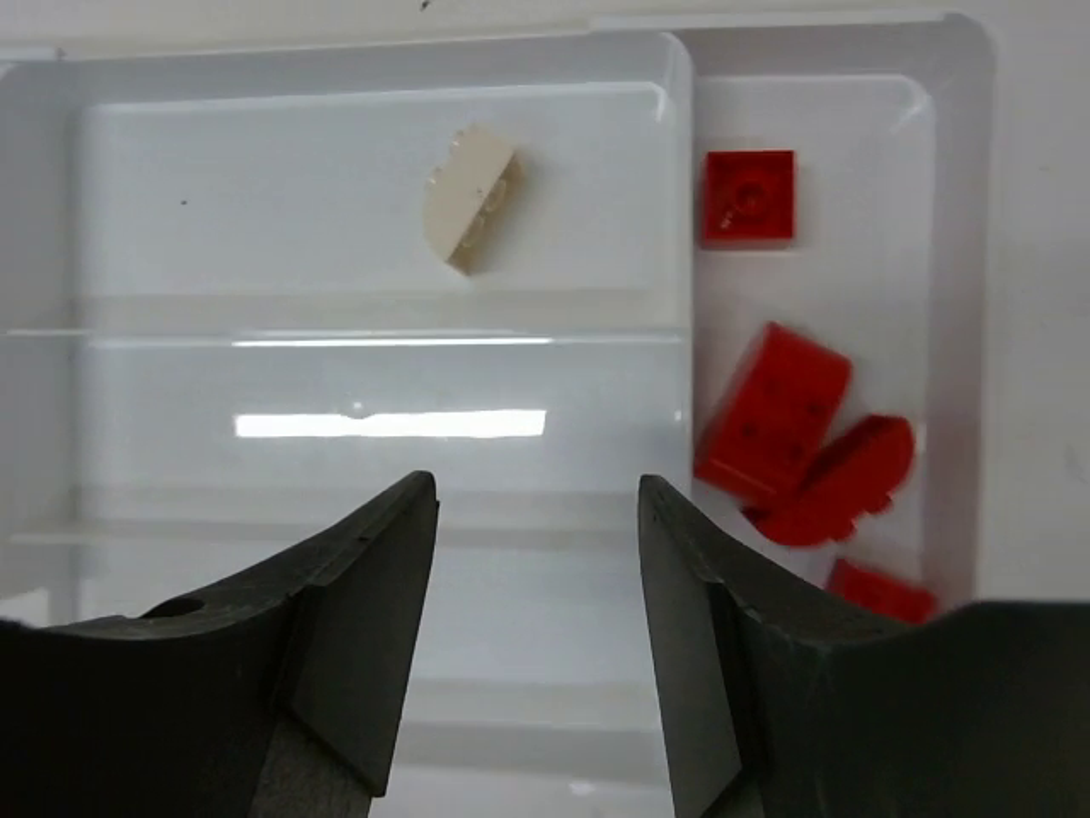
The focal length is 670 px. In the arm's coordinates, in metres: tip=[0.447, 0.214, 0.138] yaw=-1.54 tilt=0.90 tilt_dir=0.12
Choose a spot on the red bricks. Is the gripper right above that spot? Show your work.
Red bricks: at (775, 411)
Spot straight below the gripper: (581, 458)
Gap right in the image ≈ 0.069 m
Gap up in the image ≈ 0.018 m
Image right, in the arm's axes = (cos(yaw), sin(yaw)) = (cos(-1.54), sin(-1.54)) = (0.031, -1.000)
Image up, in the arm's axes = (-sin(yaw), cos(yaw)) = (1.000, 0.031)
Move = gap right × image right + gap up × image up = 0.069 × (0.031, -1.000) + 0.018 × (1.000, 0.031) = (0.020, -0.068) m
Target = tip + move = (0.447, 0.214) + (0.020, -0.068) = (0.467, 0.146) m
Distance to move = √(0.020² + (-0.068)²) = 0.071 m
Lined up (within 0.02 m)? 0.071 ≥ 0.02, so no
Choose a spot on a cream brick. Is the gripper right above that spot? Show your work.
Cream brick: at (472, 200)
Spot straight below the gripper: (581, 458)
Gap right in the image ≈ -0.035 m
Gap up in the image ≈ 0.093 m
Image right, in the arm's axes = (cos(yaw), sin(yaw)) = (cos(-1.54), sin(-1.54)) = (0.031, -1.000)
Image up, in the arm's axes = (-sin(yaw), cos(yaw)) = (1.000, 0.031)
Move = gap right × image right + gap up × image up = -0.035 × (0.031, -1.000) + 0.093 × (1.000, 0.031) = (0.092, 0.038) m
Target = tip + move = (0.447, 0.214) + (0.092, 0.038) = (0.539, 0.252) m
Distance to move = √(0.092² + 0.038²) = 0.100 m
Lined up (within 0.02 m)? 0.100 ≥ 0.02, so no
